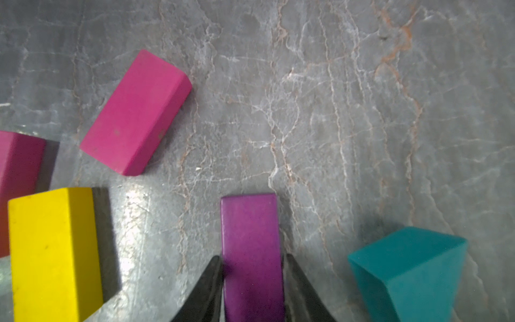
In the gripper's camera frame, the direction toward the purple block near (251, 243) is up.
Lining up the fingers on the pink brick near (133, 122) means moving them 2.5 in to the left and 2.5 in up.
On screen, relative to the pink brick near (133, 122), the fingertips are lower.
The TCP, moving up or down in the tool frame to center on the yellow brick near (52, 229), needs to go 0.8 in up.
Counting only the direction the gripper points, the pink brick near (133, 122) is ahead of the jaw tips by 1.2 in.
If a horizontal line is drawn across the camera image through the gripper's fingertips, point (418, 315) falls below it.
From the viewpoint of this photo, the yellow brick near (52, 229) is 3.4 in away.
